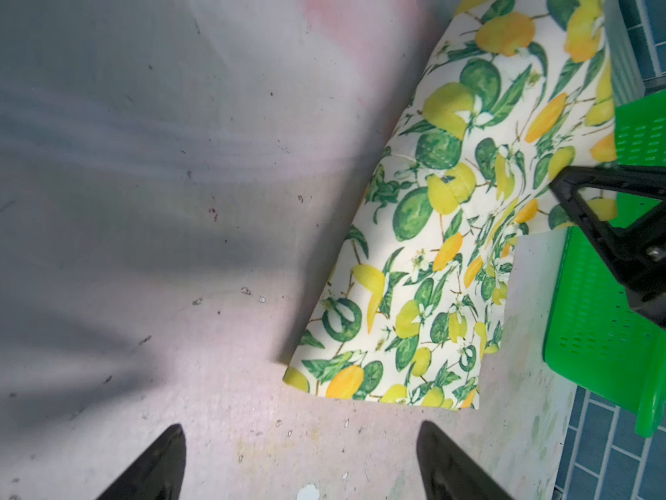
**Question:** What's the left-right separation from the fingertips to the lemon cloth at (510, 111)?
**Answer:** 11.1 cm to the right

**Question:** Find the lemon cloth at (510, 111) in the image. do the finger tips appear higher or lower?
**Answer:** lower

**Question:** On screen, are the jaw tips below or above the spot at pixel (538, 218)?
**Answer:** below

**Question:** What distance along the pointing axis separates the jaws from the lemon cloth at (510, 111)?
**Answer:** 10.1 cm

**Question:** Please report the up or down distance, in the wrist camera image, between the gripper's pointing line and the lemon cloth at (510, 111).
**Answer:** 9.0 cm up

